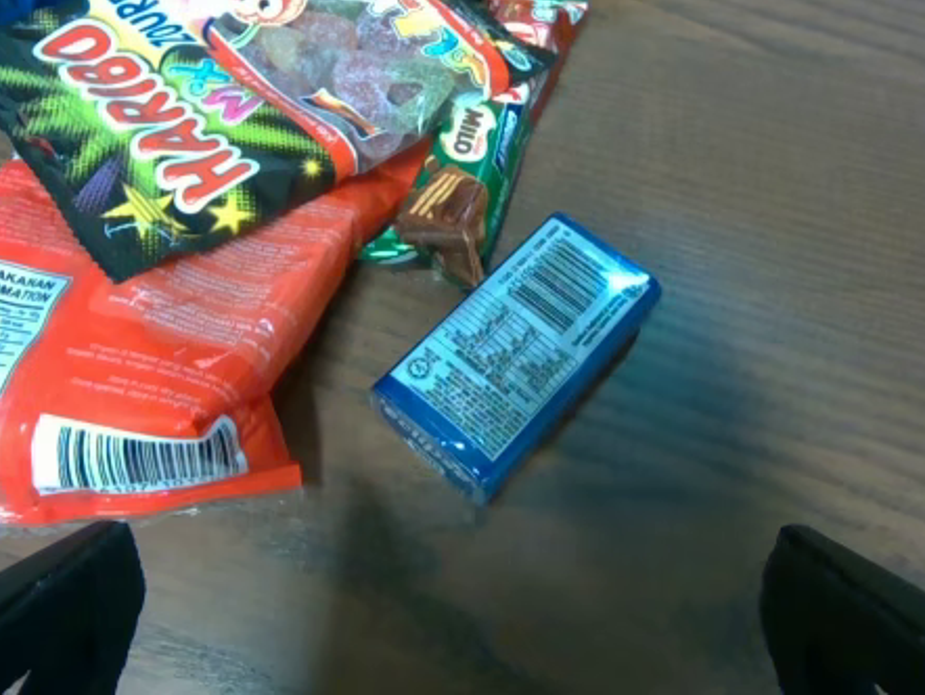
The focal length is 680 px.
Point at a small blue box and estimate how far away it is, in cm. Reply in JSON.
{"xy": [494, 373], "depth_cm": 17.2}
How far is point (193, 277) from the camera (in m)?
0.164
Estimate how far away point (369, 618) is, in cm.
16.5
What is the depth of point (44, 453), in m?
0.138
